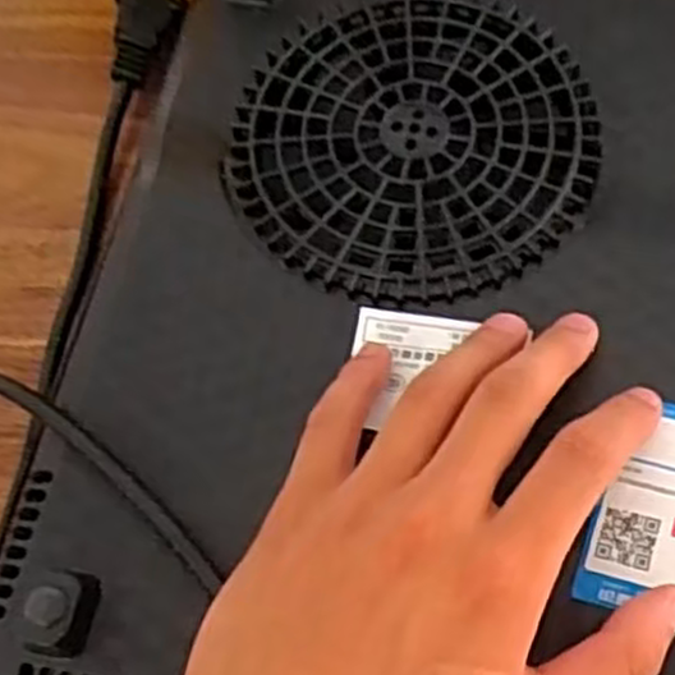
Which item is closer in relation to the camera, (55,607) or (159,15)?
(55,607)

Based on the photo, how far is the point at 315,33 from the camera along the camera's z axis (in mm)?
370

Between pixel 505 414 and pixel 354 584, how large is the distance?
6.1 centimetres

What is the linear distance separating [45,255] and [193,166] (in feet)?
0.295

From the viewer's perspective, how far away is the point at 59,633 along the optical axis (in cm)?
27.5

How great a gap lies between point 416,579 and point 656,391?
101mm

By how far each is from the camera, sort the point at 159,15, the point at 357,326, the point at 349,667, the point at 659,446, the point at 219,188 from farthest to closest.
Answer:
1. the point at 159,15
2. the point at 219,188
3. the point at 357,326
4. the point at 659,446
5. the point at 349,667

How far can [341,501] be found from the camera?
0.251 metres

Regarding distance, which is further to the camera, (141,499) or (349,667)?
(141,499)

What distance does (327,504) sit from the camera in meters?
0.254

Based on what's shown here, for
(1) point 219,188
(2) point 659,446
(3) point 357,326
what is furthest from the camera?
(1) point 219,188

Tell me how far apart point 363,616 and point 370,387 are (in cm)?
8.0

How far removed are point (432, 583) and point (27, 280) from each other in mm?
242

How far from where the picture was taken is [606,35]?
1.184ft

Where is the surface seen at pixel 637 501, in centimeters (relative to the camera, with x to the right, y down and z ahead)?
(8.7, 4.7, 26.8)

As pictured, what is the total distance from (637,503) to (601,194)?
0.112 meters

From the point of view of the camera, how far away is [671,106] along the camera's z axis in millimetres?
347

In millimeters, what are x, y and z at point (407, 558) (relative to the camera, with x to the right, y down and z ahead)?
(17, 54, 232)

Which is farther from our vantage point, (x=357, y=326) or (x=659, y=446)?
(x=357, y=326)

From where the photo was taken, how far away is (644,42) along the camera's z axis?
359 millimetres

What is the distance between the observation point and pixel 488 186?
12.94 inches

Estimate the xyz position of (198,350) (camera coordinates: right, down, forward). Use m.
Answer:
(-0.042, 0.006, 0.318)

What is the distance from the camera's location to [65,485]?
303 mm
